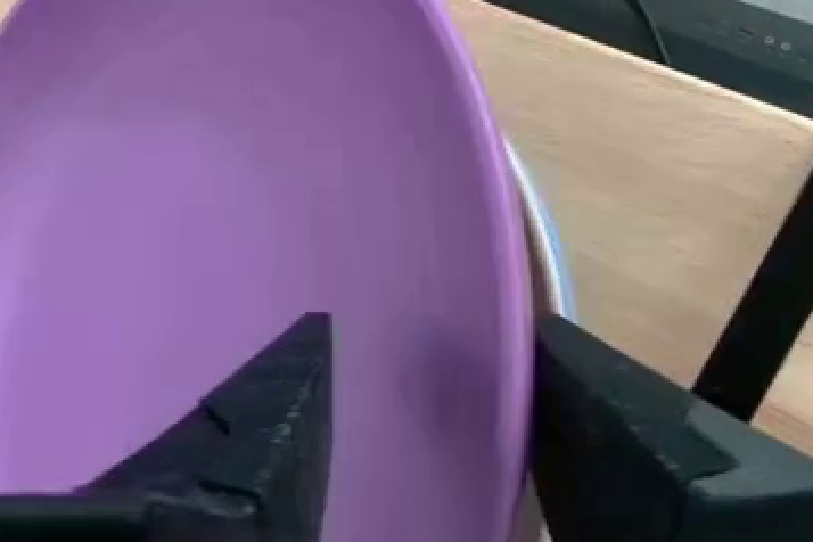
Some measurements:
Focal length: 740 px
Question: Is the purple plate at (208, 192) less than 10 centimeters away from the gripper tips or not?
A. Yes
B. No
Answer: A. Yes

